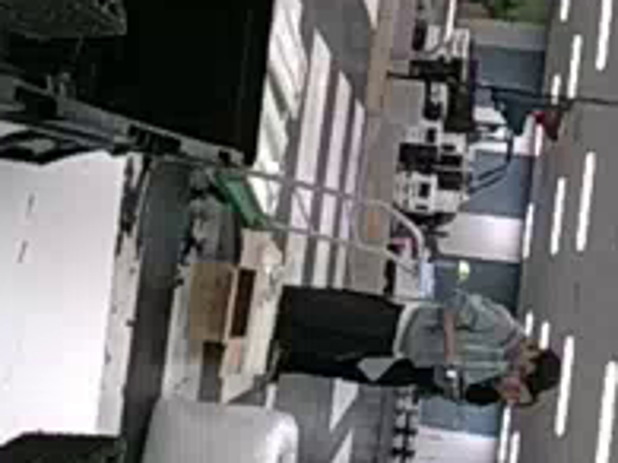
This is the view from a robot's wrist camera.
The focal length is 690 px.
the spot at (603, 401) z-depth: 649.1 cm
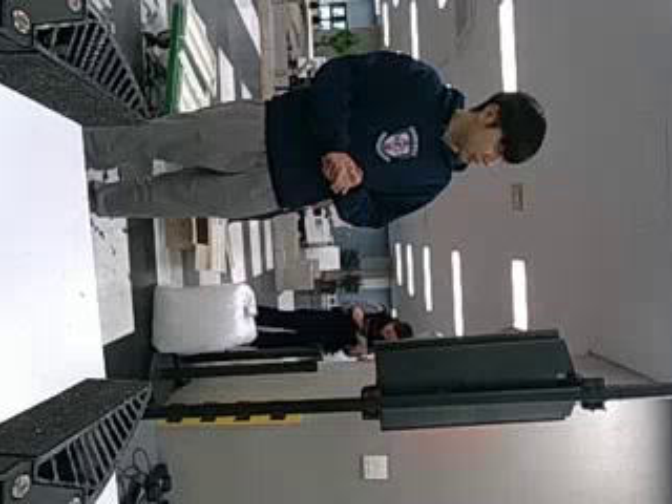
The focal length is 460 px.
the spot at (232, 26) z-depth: 436.9 cm
